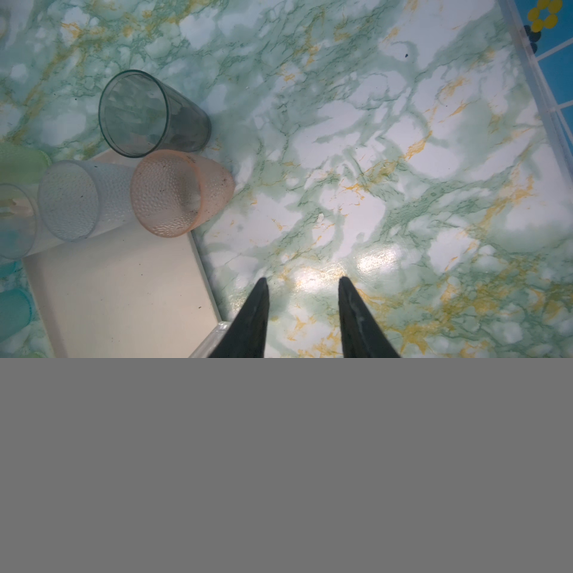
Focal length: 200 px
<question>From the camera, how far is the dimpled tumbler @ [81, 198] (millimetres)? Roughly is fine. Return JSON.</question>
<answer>{"answer_mm": 187}</answer>
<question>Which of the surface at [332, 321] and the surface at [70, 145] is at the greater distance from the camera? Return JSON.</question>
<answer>{"answer": "surface at [70, 145]"}</answer>
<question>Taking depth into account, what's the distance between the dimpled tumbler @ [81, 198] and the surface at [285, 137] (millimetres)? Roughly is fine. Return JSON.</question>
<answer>{"answer_mm": 204}</answer>
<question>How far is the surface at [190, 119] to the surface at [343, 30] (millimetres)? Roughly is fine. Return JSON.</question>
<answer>{"answer_mm": 189}</answer>
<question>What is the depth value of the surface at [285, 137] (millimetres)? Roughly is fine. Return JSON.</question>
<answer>{"answer_mm": 239}</answer>
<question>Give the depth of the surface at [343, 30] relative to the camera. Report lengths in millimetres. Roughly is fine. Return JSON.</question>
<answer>{"answer_mm": 224}</answer>
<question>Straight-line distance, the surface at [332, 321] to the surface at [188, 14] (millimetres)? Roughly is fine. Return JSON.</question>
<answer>{"answer_mm": 394}</answer>
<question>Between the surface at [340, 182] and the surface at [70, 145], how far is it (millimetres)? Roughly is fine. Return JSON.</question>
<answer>{"answer_mm": 382}</answer>
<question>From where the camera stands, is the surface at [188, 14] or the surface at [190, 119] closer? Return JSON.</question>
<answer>{"answer": "surface at [190, 119]"}</answer>
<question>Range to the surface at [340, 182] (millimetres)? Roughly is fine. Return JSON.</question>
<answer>{"answer_mm": 231}</answer>
